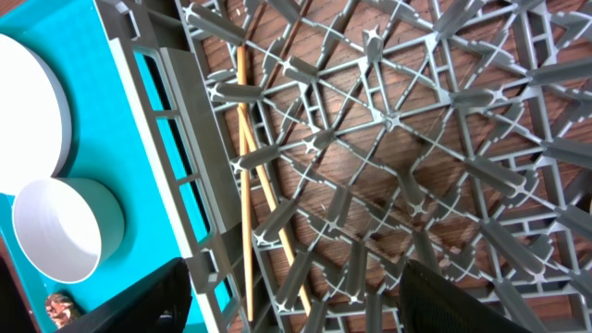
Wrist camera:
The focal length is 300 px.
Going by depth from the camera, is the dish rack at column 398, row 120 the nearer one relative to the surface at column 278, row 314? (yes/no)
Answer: yes
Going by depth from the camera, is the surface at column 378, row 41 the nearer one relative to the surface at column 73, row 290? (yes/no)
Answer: yes
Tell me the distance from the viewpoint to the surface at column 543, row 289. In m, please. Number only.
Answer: 0.248
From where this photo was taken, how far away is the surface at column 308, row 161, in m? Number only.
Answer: 0.282
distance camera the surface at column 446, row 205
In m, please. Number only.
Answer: 0.250
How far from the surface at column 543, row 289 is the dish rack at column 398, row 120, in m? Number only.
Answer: 0.185
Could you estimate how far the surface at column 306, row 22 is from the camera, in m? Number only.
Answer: 0.250
